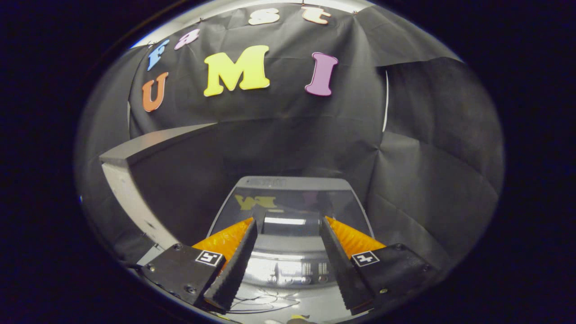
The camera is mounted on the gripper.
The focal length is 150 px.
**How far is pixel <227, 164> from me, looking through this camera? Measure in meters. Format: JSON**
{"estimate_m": 0.767}

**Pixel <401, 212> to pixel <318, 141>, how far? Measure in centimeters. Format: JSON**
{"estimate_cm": 58.1}

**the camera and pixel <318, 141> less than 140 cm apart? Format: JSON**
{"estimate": true}

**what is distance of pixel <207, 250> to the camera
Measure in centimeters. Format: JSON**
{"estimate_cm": 7.1}

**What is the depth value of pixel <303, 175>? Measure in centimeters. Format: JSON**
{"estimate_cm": 81.2}

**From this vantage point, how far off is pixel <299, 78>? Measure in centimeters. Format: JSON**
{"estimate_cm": 58.2}

